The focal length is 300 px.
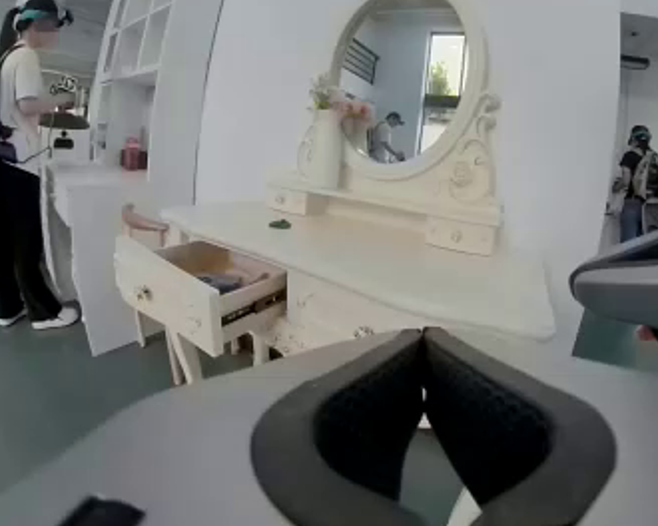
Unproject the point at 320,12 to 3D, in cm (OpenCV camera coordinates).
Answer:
(-9.1, -89.0, 88.1)

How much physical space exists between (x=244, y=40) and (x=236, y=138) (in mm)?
444

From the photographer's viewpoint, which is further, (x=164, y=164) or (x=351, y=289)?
(x=164, y=164)

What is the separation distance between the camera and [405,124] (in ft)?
2.71

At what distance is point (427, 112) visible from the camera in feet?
2.54

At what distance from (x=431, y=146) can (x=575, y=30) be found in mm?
539

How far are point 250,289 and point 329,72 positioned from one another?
0.74m

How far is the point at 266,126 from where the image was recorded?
1.14 metres

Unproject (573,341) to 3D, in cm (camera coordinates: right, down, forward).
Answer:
(66.3, 26.6, 68.2)

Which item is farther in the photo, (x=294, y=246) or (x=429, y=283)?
(x=294, y=246)

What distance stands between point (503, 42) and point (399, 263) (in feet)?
2.21

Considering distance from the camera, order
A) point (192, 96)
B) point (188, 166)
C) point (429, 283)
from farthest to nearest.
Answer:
1. point (188, 166)
2. point (192, 96)
3. point (429, 283)

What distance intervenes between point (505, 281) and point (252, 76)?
48.74 inches

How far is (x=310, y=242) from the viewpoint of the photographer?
711mm

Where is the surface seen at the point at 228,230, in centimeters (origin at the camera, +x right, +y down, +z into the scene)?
(-24.3, -7.3, 74.5)

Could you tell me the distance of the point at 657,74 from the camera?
56.54 inches

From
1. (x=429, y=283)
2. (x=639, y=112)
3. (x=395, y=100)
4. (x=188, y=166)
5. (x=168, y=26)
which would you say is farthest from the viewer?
(x=639, y=112)

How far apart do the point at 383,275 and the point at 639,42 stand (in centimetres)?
338.7

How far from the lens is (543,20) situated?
493 millimetres

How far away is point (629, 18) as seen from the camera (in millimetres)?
1075

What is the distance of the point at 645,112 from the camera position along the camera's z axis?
5.457 feet

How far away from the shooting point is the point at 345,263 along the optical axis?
588mm

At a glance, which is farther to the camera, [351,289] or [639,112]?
[639,112]
